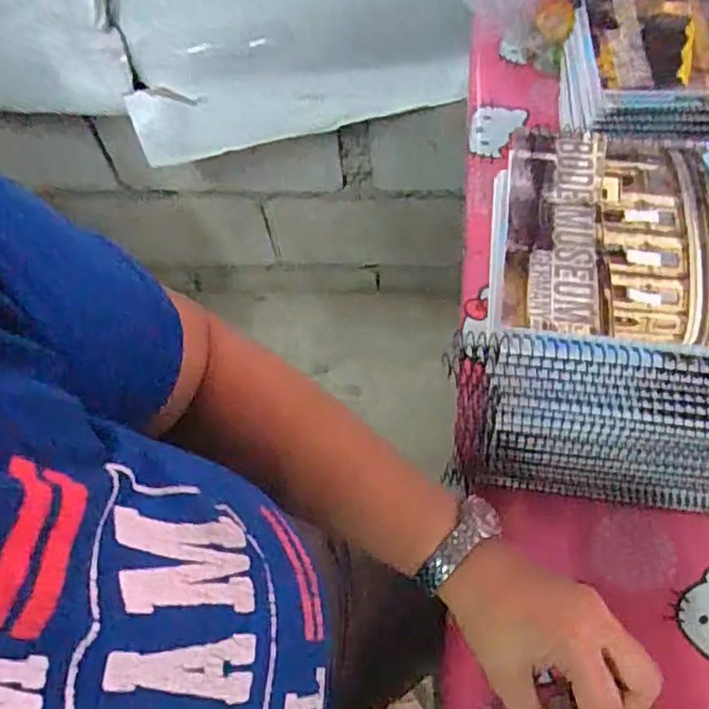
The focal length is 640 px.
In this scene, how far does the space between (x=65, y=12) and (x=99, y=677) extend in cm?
92.3

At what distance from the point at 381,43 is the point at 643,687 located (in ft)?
3.29

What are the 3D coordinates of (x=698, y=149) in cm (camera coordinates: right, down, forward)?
(21.4, -12.7, 38.2)

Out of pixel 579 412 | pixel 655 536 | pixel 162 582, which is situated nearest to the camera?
pixel 162 582

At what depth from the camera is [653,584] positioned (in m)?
0.47

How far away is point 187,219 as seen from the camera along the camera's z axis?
124.2 cm

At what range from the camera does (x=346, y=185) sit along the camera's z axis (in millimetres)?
1203

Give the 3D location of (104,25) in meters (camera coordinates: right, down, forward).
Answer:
(-0.322, -0.429, 0.906)

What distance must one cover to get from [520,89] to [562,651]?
0.64 meters

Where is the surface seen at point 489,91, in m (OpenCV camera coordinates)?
(0.166, -0.318, 0.779)

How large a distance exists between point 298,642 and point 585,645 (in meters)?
0.17

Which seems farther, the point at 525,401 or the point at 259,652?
the point at 525,401

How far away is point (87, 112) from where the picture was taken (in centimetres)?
101.1

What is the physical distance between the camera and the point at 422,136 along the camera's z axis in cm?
107.4

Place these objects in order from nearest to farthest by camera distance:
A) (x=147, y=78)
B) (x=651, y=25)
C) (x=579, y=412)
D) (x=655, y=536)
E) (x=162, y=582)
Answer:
(x=162, y=582) < (x=579, y=412) < (x=655, y=536) < (x=651, y=25) < (x=147, y=78)

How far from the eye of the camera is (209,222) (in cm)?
125.7

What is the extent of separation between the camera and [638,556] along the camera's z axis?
0.47 meters

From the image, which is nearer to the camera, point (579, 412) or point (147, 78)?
point (579, 412)

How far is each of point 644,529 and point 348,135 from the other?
2.689 feet

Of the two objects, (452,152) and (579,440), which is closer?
(579,440)

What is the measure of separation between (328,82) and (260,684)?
97.6 centimetres

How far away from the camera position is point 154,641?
0.647 feet

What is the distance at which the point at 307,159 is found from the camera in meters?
1.11
